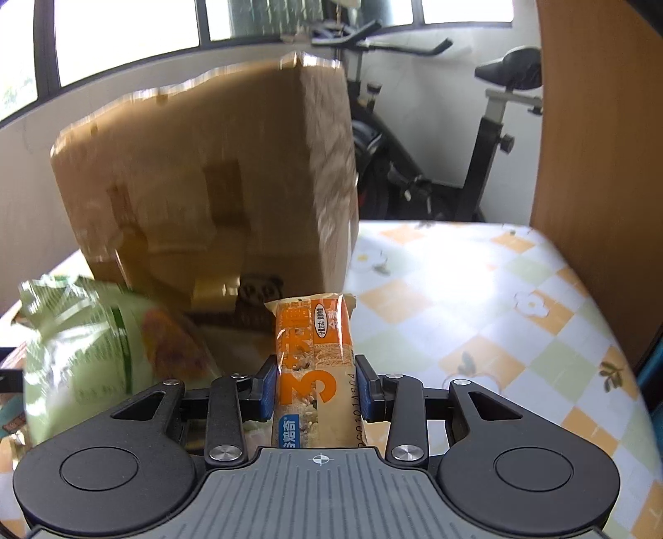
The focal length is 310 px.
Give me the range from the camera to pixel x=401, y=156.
About 102.9 cm.

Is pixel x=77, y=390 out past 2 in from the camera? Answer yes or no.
Yes

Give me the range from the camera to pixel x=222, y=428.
Roughly 6.6 cm.

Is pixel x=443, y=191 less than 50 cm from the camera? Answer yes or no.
No

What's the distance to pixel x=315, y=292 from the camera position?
24.6 cm or so.

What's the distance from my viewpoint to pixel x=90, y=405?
Pixel x=90, y=405 sits about 11.2 cm away.

